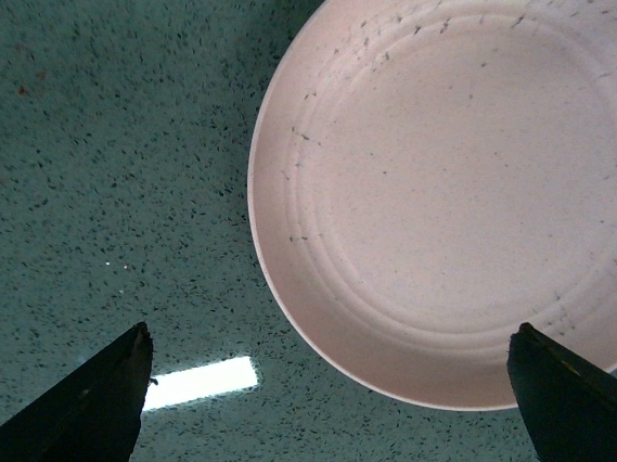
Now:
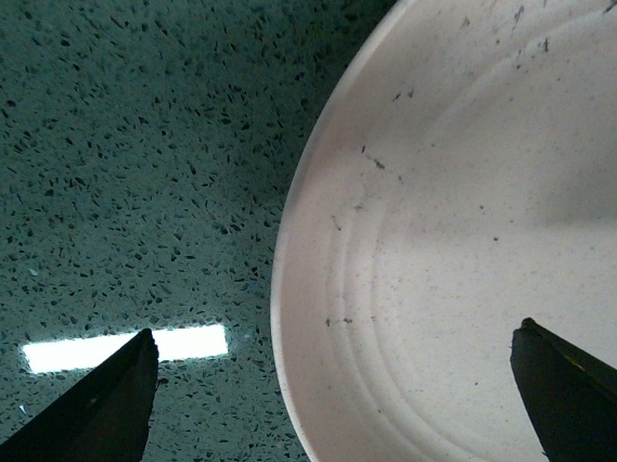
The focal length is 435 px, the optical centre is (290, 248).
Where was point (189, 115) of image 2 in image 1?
[188, 126]
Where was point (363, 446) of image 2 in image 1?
[329, 320]
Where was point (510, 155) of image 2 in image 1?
[382, 121]
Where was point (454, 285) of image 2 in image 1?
[367, 207]
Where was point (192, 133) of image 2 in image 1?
[191, 137]
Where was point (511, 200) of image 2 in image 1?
[389, 147]
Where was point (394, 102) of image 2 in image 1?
[305, 99]
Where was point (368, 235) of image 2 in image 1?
[306, 181]
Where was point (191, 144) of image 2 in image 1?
[191, 144]
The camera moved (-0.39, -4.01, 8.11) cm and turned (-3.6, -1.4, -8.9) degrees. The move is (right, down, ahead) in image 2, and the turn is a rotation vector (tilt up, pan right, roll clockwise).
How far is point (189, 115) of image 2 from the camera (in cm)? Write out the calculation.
In image 1: (188, 126)
Lens distortion: small
With the camera's turn undone = (188, 126) rotated by (3.6, 1.4, 8.9) degrees = (220, 83)
Shift in y = 83 − 115 = -32 px
Pixels from centre = 83 − 248 = -165 px
Depth = (focal length × move down − pixels from centre × move ahead) / shift = (435 × (-4.01) − (-165) × 8.11) / (-32) = (-1744.35 − (-1338.15)) / (-32) = -406.2 / (-32) = 12.7 cm
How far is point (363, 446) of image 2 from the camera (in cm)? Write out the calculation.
In image 1: (329, 320)
Lens distortion: small
With the camera's turn undone = (329, 320) rotated by (3.6, 1.4, 8.9) degrees = (330, 298)
Shift in y = 298 − 446 = -148 px
Pixels from centre = 298 − 248 = 50 px
Depth = (focal length × move down − pixels from centre × move ahead) / shift = (435 × (-4.01) − 50 × 8.11) / (-148) = (-1744.35 − 405.5) / (-148) = -2149.85 / (-148) = 14.5 cm
